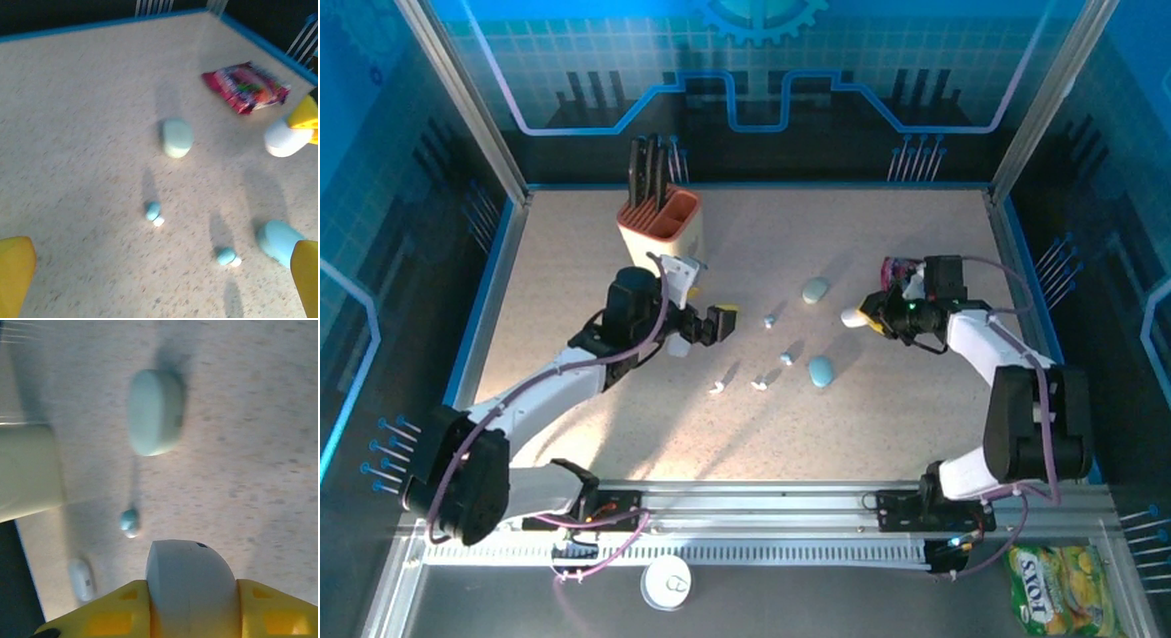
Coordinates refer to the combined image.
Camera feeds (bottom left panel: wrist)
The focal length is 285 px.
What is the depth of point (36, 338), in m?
0.37
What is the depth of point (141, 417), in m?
0.20
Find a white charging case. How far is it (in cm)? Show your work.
Pixel: (191, 584)
Endpoints: (151, 601), (239, 601)
Size in pixels = 239 − 151 = 88 px
Real size ≈ 2.4 cm
Distance from the camera = focal length × real size ÷ size in pixels = 285 × 2.4 ÷ 88 = 7.8 cm
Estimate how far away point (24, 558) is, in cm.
77.2
